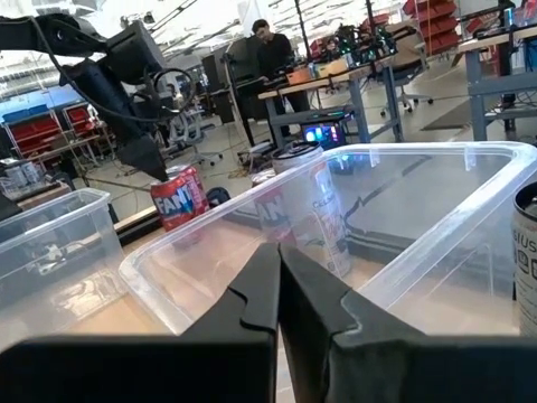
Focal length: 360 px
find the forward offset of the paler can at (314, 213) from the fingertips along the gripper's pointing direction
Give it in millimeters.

I'd say 267 mm.

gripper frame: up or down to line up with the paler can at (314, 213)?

Go down.

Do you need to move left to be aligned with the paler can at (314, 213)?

No

